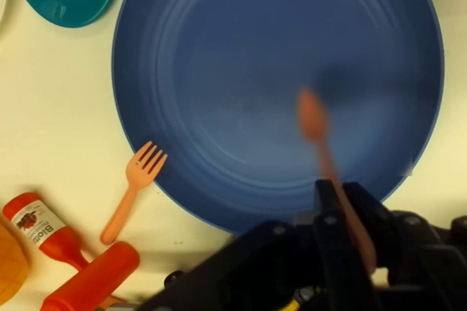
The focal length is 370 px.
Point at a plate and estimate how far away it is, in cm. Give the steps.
Location: (250, 78)
Opposite edges: (116, 106), (439, 106)
Size in pixels = 439 - 116 = 323 px
True size ≈ 24.8 cm
Distance = focal length * true size / size in pixels = 370 * 24.8 / 323 = 28.4 cm
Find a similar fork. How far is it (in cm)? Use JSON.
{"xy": [138, 178], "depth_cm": 31.1}
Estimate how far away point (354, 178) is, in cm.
29.6
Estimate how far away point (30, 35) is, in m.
0.341
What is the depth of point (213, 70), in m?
0.306
